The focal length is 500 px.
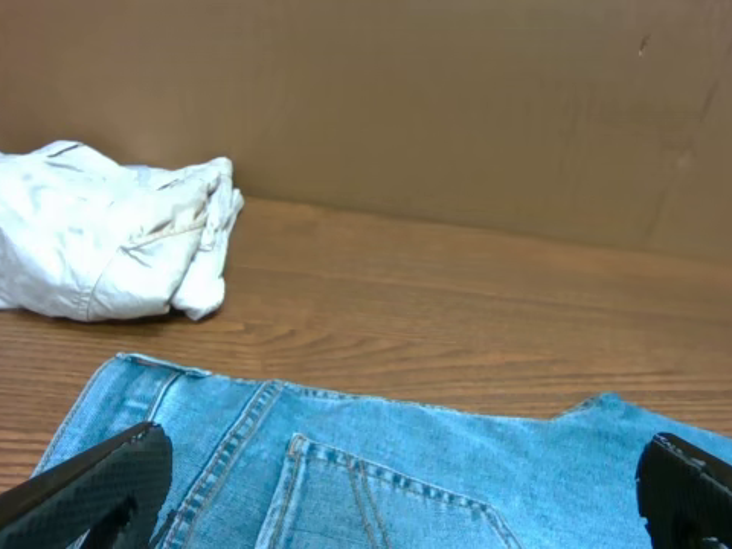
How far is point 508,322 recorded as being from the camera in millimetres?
443

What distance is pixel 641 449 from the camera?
0.31m

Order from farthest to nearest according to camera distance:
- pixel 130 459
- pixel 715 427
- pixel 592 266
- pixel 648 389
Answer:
pixel 592 266 > pixel 648 389 > pixel 715 427 > pixel 130 459

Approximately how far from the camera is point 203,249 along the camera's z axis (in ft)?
1.43

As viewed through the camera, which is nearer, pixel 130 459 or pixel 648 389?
pixel 130 459

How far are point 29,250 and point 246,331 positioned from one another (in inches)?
6.14

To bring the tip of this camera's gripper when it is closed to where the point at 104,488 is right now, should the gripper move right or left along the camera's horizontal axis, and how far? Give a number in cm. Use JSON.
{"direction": "left", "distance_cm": 4.7}

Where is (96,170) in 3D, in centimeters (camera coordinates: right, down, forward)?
(-27.9, -10.9, 54.1)

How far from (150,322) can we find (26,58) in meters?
0.37

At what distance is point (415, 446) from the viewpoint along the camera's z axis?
0.29 meters

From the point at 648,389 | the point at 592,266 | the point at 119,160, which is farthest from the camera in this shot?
the point at 119,160

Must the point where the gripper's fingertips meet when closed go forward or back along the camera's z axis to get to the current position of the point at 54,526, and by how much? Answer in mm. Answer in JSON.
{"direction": "back", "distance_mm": 27}

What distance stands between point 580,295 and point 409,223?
21.7 cm

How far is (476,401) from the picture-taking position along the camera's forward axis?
13.76 inches

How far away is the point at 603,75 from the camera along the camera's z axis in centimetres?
51.7

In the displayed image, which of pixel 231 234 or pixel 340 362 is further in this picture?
pixel 231 234

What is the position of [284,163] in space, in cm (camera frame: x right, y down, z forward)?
(-9.5, -13.1, 59.9)

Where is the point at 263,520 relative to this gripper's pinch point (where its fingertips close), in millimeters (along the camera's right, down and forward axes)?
(-58, 86, 151)

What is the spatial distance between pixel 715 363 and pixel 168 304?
471 millimetres

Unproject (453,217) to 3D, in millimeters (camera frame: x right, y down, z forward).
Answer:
(112, -72, 619)

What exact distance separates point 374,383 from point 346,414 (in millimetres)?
48

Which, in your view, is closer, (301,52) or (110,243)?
(110,243)

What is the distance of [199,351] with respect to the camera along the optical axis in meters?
0.37

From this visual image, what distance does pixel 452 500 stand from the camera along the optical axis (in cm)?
26.5

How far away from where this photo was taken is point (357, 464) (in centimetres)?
27.8

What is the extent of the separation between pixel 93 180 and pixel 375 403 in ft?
1.20

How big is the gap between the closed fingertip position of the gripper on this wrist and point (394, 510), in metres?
0.18
